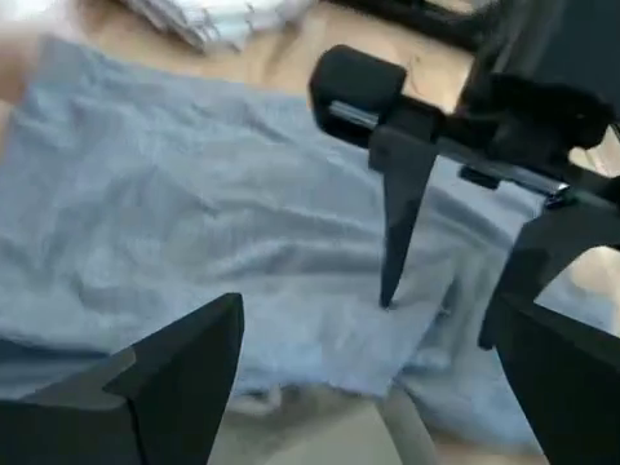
the depth at pixel x=452, y=353? I need it in centimeters.
Answer:
22.7 cm
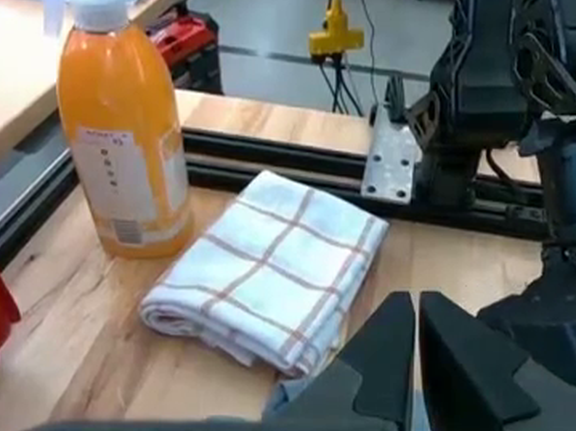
the depth at pixel x=374, y=161? I need it in centimeters.
Answer:
55.8 cm
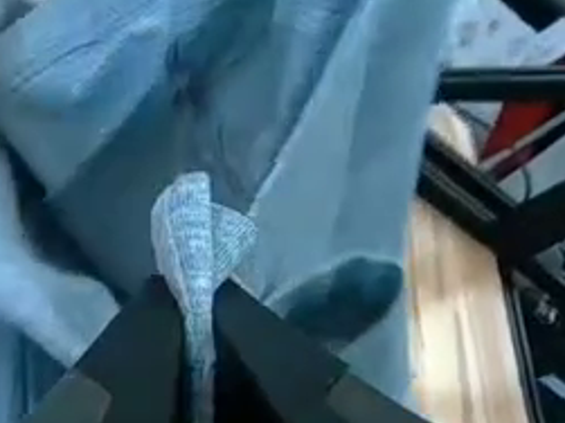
the depth at pixel x=413, y=304? I need it in centimeters.
Answer:
55.1 cm
